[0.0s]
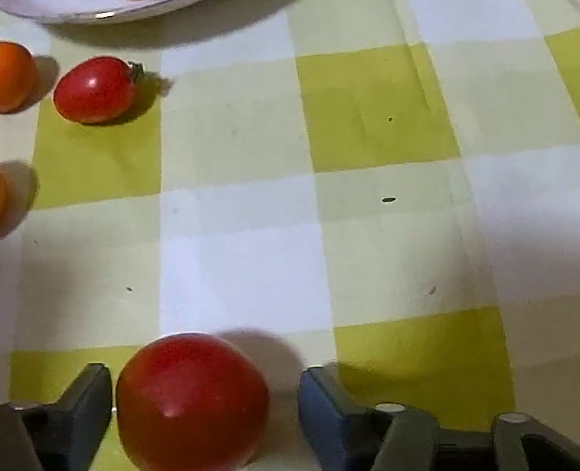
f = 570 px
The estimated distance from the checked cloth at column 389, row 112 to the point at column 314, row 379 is 12.5 centimetres.
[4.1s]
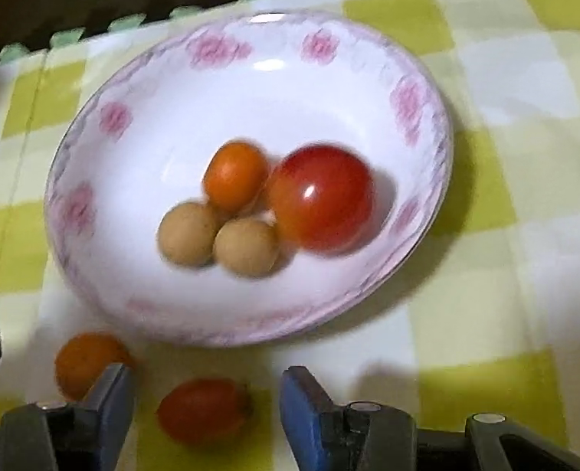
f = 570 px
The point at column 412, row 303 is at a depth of 22.7 centimetres.
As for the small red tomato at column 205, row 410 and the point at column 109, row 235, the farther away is the point at column 109, row 235.
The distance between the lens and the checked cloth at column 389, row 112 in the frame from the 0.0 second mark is 21.5 centimetres.
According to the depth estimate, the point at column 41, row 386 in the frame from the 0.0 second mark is 17.6 centimetres from the camera.
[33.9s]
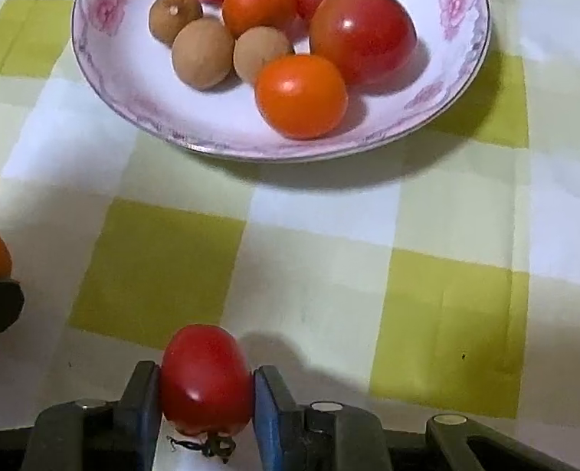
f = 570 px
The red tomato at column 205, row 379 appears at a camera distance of 13.0 centimetres.
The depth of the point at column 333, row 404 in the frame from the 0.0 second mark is 10.7 centimetres.
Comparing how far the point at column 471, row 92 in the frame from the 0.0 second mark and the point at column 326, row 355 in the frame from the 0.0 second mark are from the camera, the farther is the point at column 471, row 92 in the frame from the 0.0 second mark.
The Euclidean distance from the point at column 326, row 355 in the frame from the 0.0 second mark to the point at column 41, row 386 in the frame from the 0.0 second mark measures 9.6 centimetres.
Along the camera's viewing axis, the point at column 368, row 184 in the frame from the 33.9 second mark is 22.6 centimetres out.
